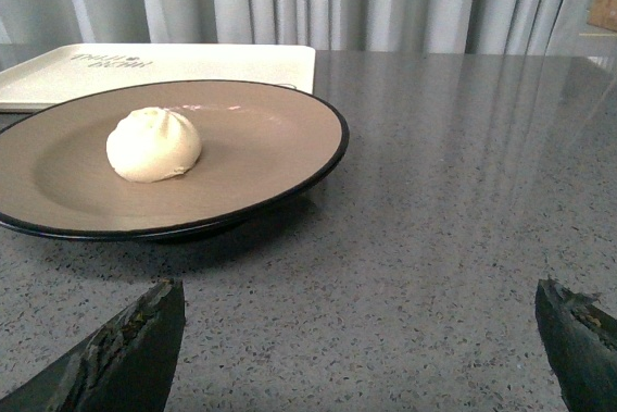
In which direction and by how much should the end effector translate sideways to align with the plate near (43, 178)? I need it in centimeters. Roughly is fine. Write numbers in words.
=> Left seventeen centimetres.
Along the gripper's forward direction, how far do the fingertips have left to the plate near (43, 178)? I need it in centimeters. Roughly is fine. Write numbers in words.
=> Fifteen centimetres.
